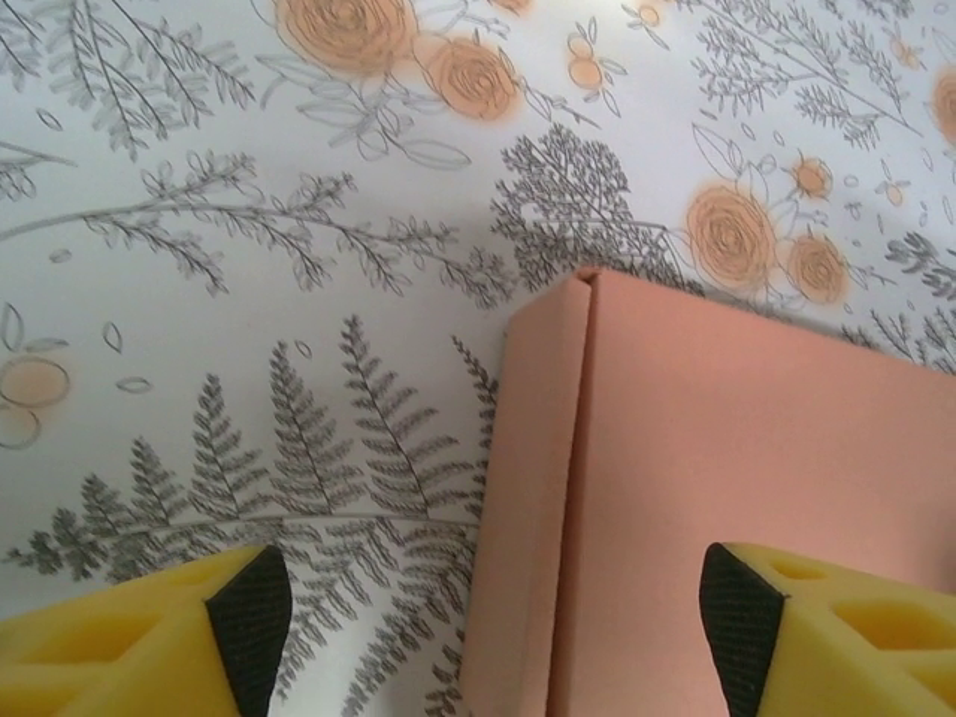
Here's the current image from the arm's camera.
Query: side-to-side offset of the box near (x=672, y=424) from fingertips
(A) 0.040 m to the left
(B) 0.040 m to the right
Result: (B) 0.040 m to the right
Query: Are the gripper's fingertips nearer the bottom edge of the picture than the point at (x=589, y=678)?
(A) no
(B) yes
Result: (A) no
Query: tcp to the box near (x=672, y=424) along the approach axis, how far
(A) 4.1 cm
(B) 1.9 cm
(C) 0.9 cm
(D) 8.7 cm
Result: (A) 4.1 cm
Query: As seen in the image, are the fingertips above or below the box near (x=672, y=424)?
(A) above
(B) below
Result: (B) below
